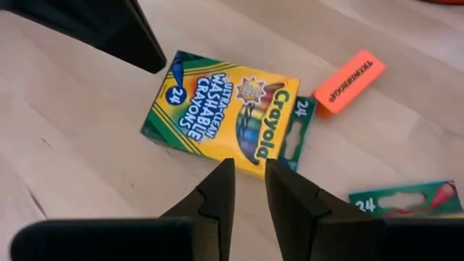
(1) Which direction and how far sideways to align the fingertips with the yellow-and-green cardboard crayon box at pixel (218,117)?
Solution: left: 0.019 metres
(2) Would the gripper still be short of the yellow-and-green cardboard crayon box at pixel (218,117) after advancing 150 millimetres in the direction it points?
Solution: no
